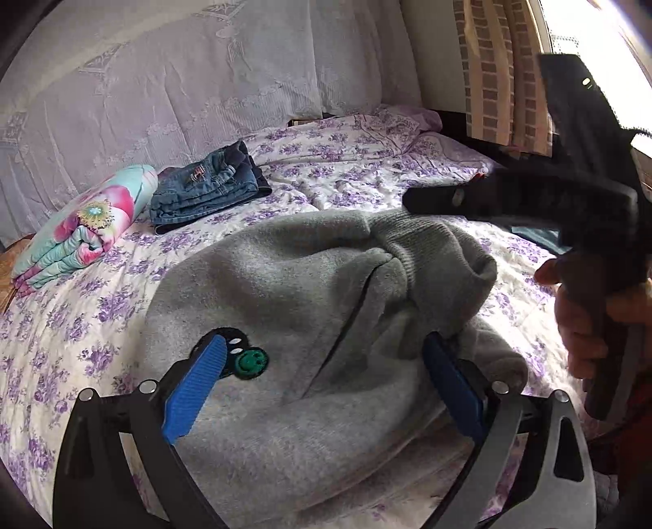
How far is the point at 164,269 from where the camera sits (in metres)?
0.307

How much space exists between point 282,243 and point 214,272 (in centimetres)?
5.0

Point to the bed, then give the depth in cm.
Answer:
(359,179), 52.4 cm

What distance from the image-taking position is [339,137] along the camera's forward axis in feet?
2.257

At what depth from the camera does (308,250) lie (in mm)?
157

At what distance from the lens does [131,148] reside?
0.560m

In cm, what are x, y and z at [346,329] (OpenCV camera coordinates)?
(1.1, 3.2, 12.4)

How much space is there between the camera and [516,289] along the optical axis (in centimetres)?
20.3

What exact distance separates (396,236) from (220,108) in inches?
29.68

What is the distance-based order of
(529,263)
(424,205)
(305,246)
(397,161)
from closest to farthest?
(424,205) → (305,246) → (529,263) → (397,161)

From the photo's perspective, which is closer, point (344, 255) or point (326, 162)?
point (344, 255)

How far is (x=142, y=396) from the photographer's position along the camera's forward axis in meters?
0.057

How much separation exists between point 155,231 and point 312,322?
450mm

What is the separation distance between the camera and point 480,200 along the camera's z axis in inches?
3.16

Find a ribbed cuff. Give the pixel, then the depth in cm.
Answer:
(432,248), 13.0 cm

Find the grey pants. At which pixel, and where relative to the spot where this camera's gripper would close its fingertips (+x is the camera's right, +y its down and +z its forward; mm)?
(294,309), offset (-16, -12, 3)

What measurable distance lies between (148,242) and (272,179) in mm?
329

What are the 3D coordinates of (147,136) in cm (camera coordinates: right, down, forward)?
(-56.1, -41.8, 56.9)

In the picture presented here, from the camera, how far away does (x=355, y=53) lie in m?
0.615

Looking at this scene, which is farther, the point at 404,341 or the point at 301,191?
the point at 301,191
